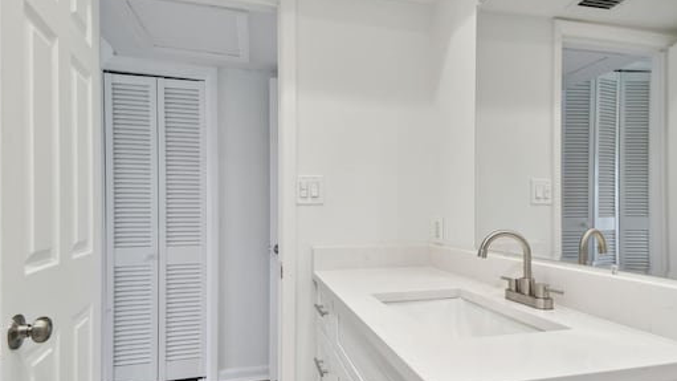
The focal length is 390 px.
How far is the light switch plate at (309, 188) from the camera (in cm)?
169.5
